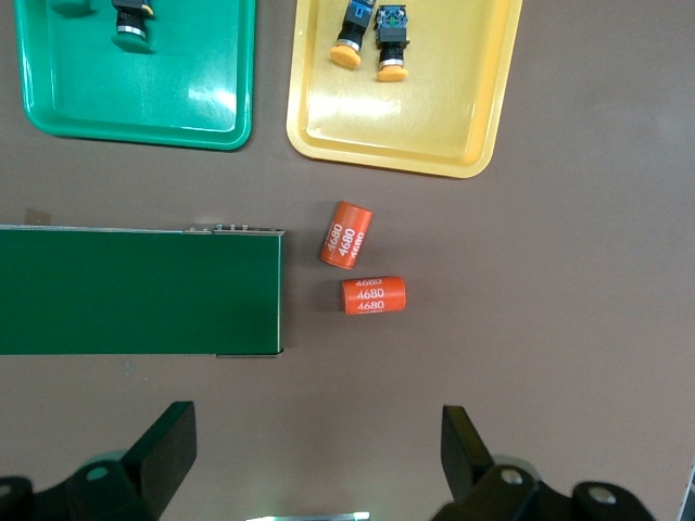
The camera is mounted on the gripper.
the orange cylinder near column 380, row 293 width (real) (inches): 1.8
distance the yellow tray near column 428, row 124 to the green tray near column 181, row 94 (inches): 12.3
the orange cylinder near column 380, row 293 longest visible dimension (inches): 3.3
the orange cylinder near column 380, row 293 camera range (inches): 21.9
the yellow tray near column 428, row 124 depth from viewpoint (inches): 21.7
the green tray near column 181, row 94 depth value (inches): 20.0
